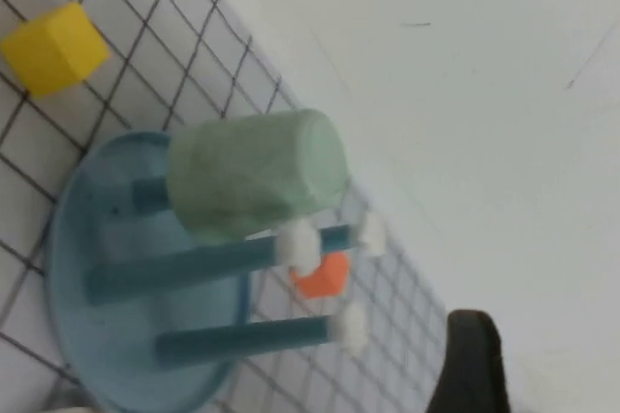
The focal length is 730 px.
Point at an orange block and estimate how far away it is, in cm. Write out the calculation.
Position in the image: (327, 282)
Edge pixels: (298, 288), (349, 267)
Apparent span = √((349 - 298)² + (288 - 267)²) = 55 px
Real span ≈ 5.6 cm
Distance = focal length × real span / apparent span = 730 × 5.6 / 55 = 74.3 cm
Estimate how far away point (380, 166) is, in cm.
82.2
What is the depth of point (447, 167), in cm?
80.8
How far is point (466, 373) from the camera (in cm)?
9.3
